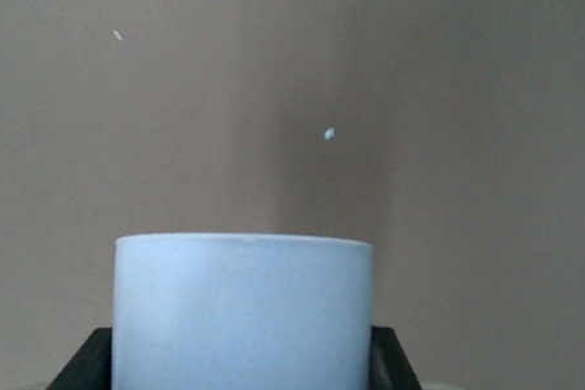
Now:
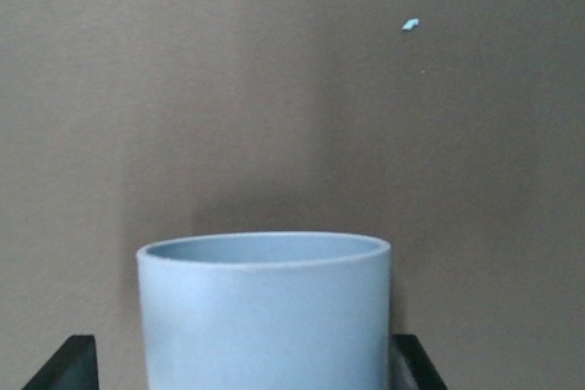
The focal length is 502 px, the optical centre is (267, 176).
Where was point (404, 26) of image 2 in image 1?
[324, 136]
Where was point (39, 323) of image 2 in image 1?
[86, 310]
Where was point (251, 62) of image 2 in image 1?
[226, 154]
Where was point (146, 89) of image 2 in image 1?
[158, 167]
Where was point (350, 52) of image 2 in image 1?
[289, 151]
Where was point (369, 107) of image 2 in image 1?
[298, 187]
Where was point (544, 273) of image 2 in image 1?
[393, 294]
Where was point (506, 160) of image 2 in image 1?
[379, 225]
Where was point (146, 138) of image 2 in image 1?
[157, 199]
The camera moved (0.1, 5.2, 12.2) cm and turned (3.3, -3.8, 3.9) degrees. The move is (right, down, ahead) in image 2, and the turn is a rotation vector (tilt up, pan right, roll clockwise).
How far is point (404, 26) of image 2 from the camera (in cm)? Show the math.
Same point in image 1: (324, 136)
Lens distortion: small
Without the rotation = (324, 136) rotated by (-3.3, 3.8, -3.9) degrees = (356, 160)
Parallax in y = 160 - 26 = 134 px
Pixels from centre = 160 - 176 = -16 px
Depth = (focal length × move down - pixels from centre × move ahead) / parallax = (502 × 5.2 - (-16) × 12.2) / 134 = (2610.4 - (-195.2)) / 134 = 2805.6 / 134 = 20.9 cm
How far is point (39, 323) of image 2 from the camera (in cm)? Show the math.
Same point in image 1: (86, 310)
Lens distortion: small
Without the rotation = (86, 310) rotated by (-3.3, 3.8, -3.9) degrees = (130, 349)
Parallax in x = 130 - 39 = 91 px
Pixels from centre = 130 - 267 = -137 px
Depth = (focal length × move right - pixels from centre × move ahead) / parallax = (502 × 0.1 - (-137) × 12.2) / 91 = (50.2 - (-1671.4)) / 91 = 1721.6 / 91 = 18.9 cm
